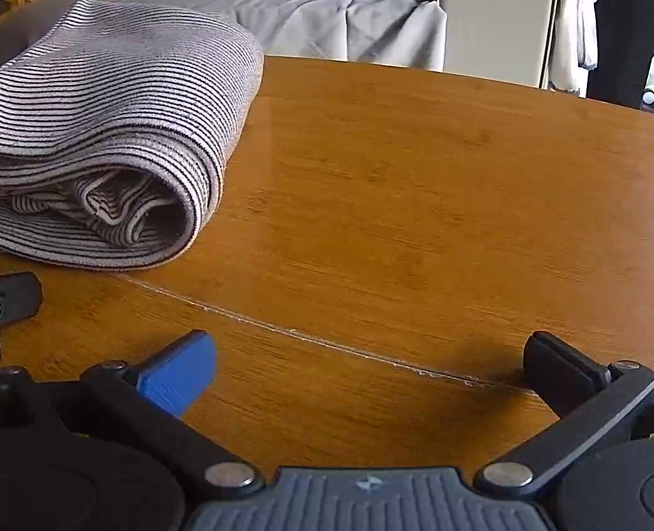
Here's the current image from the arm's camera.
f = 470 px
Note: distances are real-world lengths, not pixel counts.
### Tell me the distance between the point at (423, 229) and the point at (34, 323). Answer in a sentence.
Between the point at (423, 229) and the point at (34, 323), the distance is 17.5 cm.

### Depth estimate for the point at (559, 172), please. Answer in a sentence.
The point at (559, 172) has a depth from the camera of 23.1 cm.

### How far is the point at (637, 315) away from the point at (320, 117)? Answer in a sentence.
distance from the point at (637, 315) to the point at (320, 117) is roughly 21.5 cm

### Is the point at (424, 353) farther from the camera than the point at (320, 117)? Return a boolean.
false

